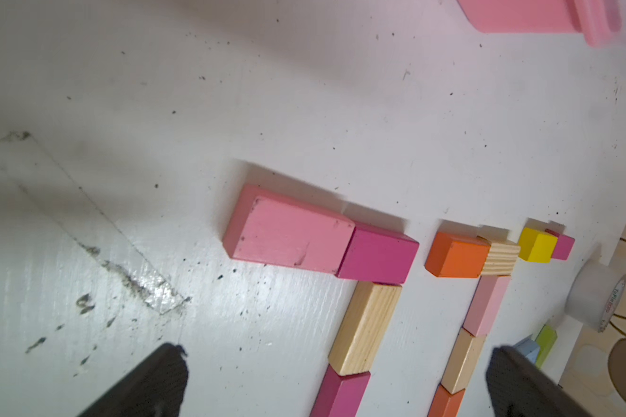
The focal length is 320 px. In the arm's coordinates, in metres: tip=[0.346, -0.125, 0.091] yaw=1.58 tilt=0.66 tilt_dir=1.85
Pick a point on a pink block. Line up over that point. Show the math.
Pink block: pixel (285, 232)
Where the gripper would land: (257, 268)
Gap right in the picture ≈ 0.014 m
Gap up in the picture ≈ 0.013 m
Picture right, in the arm's axes = (cos(yaw), sin(yaw)) = (cos(1.58), sin(1.58)) = (-0.009, 1.000)
Picture up, in the arm's axes = (-sin(yaw), cos(yaw)) = (-1.000, -0.009)
Move = gap right × picture right + gap up × picture up = 0.014 × (-0.009, 1.000) + 0.013 × (-1.000, -0.009) = (-0.013, 0.014) m
Goal = tip + move = (0.346, -0.125) + (-0.013, 0.014) = (0.333, -0.111) m
Distance to move = √((-0.013)² + 0.014²) = 0.019 m
Lined up already (within 0.02 m)? 0.019 < 0.02, so yes
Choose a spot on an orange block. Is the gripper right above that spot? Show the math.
Orange block: pixel (459, 254)
Where the gripper would land: (257, 268)
Gap right in the picture ≈ 0.156 m
Gap up in the picture ≈ -0.045 m (measured parallel to the ground, though from here the point appears above the landing spot)
Picture right, in the arm's axes = (cos(yaw), sin(yaw)) = (cos(1.58), sin(1.58)) = (-0.009, 1.000)
Picture up, in the arm's axes = (-sin(yaw), cos(yaw)) = (-1.000, -0.009)
Move = gap right × picture right + gap up × picture up = 0.156 × (-0.009, 1.000) + (-0.045) × (-1.000, -0.009) = (0.044, 0.156) m
Goal = tip + move = (0.346, -0.125) + (0.044, 0.156) = (0.390, 0.031) m
Distance to move = √(0.044² + 0.156²) = 0.162 m
Lined up (within 0.02 m)? 0.162 ≥ 0.02, so no
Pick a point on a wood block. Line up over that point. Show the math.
Wood block: pixel (373, 301)
Where the gripper would land: (257, 268)
Gap right in the picture ≈ 0.073 m
Gap up in the picture ≈ -0.050 m
Picture right, in the arm's axes = (cos(yaw), sin(yaw)) = (cos(1.58), sin(1.58)) = (-0.009, 1.000)
Picture up, in the arm's axes = (-sin(yaw), cos(yaw)) = (-1.000, -0.009)
Move = gap right × picture right + gap up × picture up = 0.073 × (-0.009, 1.000) + (-0.050) × (-1.000, -0.009) = (0.049, 0.073) m
Goal = tip + move = (0.346, -0.125) + (0.049, 0.073) = (0.395, -0.052) m
Distance to move = √(0.049² + 0.073²) = 0.088 m
Lined up already (within 0.02 m)? 0.088 ≥ 0.02, so no
